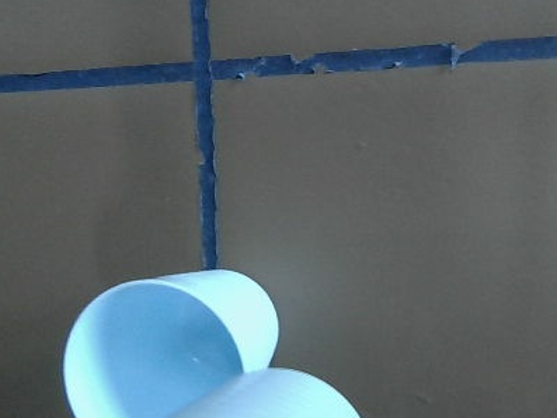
Checking the spot at x=535, y=281 against the spot at x=98, y=48, the farther from the camera turns out to be the spot at x=98, y=48.
The Euclidean distance from the spot at x=295, y=62 to the spot at x=300, y=382 measures 7.8in.
Looking through the camera, the spot at x=124, y=76 is about 13.6in away.
Measured from the camera, the spot at x=376, y=107 is 12.2in away.
